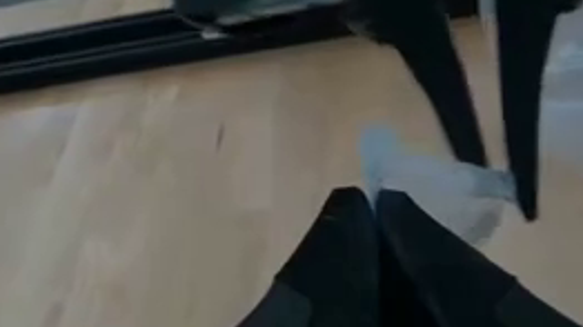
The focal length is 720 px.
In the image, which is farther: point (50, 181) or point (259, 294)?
point (50, 181)

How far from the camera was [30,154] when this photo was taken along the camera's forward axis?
23.44 inches

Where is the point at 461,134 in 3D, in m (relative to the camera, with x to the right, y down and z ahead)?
(0.058, -0.010, 0.242)

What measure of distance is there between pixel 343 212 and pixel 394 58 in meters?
0.509

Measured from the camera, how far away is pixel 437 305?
0.234ft

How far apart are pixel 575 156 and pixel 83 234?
1.106ft

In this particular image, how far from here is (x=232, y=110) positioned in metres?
0.586

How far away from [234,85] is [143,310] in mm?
226

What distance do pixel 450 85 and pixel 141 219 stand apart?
32.2cm

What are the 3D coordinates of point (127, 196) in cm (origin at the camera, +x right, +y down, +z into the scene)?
(-11.9, 2.3, 53.2)

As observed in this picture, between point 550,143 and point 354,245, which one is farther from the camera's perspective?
point 550,143

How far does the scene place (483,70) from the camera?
1.827 feet

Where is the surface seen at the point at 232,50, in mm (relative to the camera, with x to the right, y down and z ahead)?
(-52, -102, 640)

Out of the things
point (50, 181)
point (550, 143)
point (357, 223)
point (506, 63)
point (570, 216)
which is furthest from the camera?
point (50, 181)

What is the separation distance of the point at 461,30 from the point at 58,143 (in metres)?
0.350

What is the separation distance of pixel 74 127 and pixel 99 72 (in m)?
0.073

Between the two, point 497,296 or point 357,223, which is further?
point 357,223

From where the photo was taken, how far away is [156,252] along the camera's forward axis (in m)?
0.483

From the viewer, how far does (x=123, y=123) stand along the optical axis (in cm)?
60.1

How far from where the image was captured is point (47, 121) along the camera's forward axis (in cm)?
62.7

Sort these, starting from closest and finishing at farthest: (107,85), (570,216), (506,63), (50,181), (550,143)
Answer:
(506,63) < (570,216) < (550,143) < (50,181) < (107,85)

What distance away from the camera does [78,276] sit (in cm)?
48.3

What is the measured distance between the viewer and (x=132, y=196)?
531 millimetres
